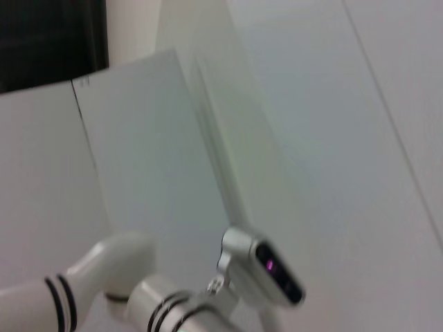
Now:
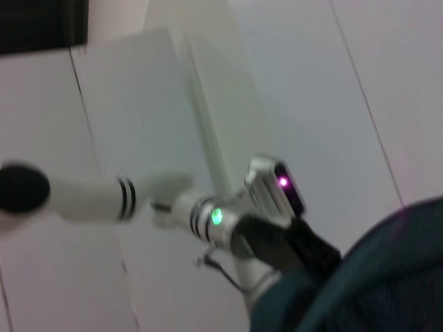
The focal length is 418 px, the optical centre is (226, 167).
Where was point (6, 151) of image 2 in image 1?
[6, 196]
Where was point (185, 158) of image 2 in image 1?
[198, 196]
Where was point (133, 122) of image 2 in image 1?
[141, 157]
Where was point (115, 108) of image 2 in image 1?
[122, 143]
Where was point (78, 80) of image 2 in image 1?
[81, 114]
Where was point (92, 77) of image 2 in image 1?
[96, 109]
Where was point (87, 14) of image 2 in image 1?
[107, 31]
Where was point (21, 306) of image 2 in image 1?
out of view
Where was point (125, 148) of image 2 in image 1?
[133, 187]
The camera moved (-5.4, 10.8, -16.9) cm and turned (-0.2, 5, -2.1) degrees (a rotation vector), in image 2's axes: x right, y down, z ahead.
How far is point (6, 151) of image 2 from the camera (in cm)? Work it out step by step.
Match in image 1: (6, 196)
Lens distortion: small
Without the rotation = (6, 196) rotated by (0.2, -5, 2.1) degrees = (-44, 187)
Parallax in x = -44 - 6 = -50 px
Pixels from centre = -44 - 226 = -270 px
Depth = (focal length * move right - pixels from centre * move ahead) / parallax = (418 * (-5.4) - (-270) * (-16.9)) / (-50) = (-2257.2 - 4563) / (-50) = -6820.2 / (-50) = 136.4 cm
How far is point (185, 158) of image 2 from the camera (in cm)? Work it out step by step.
Match in image 1: (198, 196)
Lens distortion: small
Without the rotation = (198, 196) rotated by (0.2, -5, 2.1) degrees = (160, 193)
Parallax in y = 193 - 158 = 35 px
Pixels from centre = 193 - 167 = 26 px
Depth = (focal length * move down - pixels from centre * move ahead) / parallax = (418 * 10.8 - 26 * (-16.9)) / 35 = (4514.4 - (-439.4)) / 35 = 4953.8 / 35 = 141.5 cm
